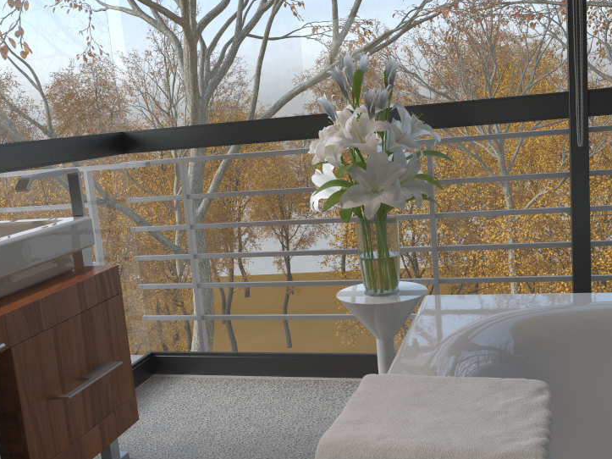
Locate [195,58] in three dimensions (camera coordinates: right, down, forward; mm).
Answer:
(-2231, -3425, 15170)

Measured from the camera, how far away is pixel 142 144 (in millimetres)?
3168

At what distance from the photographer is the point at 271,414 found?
9.13ft

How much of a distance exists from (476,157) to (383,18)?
95.0ft

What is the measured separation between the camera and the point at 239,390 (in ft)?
10.0

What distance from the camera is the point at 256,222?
295 inches

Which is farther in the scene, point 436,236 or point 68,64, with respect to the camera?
point 436,236

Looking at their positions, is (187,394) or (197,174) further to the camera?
(197,174)

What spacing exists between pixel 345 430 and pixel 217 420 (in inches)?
69.4

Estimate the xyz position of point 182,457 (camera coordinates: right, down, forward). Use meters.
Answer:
(-0.41, 0.76, 2.48)

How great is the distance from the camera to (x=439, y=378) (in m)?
1.27

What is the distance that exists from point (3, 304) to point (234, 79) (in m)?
3.75

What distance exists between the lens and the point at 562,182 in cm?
3360

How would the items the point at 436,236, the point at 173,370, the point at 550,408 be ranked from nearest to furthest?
1. the point at 550,408
2. the point at 173,370
3. the point at 436,236

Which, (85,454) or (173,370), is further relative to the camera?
(173,370)

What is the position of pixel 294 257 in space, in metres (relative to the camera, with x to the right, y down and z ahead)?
(-0.08, 0.20, 5.19)

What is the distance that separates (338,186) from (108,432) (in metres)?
1.06

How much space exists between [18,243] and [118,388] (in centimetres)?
55

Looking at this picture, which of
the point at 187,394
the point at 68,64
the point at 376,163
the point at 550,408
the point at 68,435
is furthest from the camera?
the point at 68,64

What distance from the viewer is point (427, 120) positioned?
2831mm

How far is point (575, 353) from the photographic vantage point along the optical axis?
6.59 feet

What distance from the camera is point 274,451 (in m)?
2.47

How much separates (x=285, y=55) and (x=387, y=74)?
292cm
